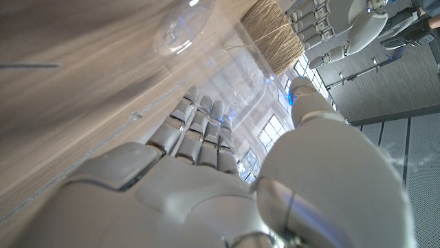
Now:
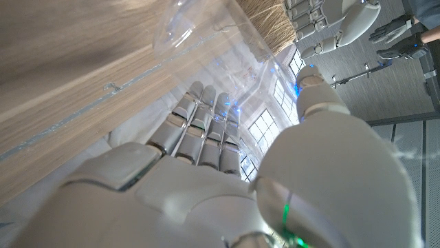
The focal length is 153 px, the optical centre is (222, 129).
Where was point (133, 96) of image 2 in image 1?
[150, 117]
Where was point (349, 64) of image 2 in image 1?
[356, 59]
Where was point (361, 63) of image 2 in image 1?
[369, 57]
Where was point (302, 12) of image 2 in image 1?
[307, 23]
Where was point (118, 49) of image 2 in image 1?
[143, 87]
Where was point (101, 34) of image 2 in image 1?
[132, 80]
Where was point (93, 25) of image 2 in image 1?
[128, 76]
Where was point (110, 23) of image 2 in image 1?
[140, 70]
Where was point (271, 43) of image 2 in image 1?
[280, 60]
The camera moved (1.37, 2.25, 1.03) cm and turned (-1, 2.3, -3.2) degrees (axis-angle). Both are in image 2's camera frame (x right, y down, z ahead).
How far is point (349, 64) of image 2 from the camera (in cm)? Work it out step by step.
Match in image 1: (356, 59)
Lens distortion: small, but non-square pixels can throw off triangulation
Depth ≈ 157.8 cm
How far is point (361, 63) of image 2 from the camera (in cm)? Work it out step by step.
Match in image 1: (369, 57)
Lens distortion: small, but non-square pixels can throw off triangulation
Depth ≈ 151.4 cm
